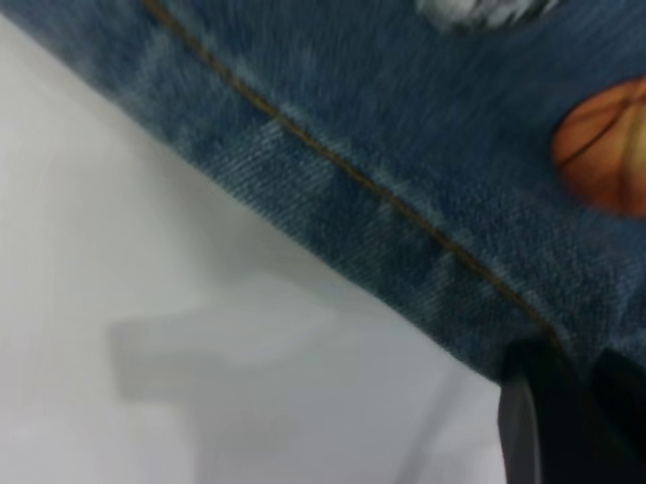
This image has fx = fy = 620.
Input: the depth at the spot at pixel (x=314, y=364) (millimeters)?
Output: 143 mm
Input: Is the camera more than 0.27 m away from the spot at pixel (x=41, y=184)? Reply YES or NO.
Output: NO
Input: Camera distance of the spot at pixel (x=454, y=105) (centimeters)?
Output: 11.7 cm
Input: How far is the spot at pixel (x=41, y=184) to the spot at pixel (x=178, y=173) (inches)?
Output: 1.0 in
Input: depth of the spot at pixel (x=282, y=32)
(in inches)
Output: 4.3 in
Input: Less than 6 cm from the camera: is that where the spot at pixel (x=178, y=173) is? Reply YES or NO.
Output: NO
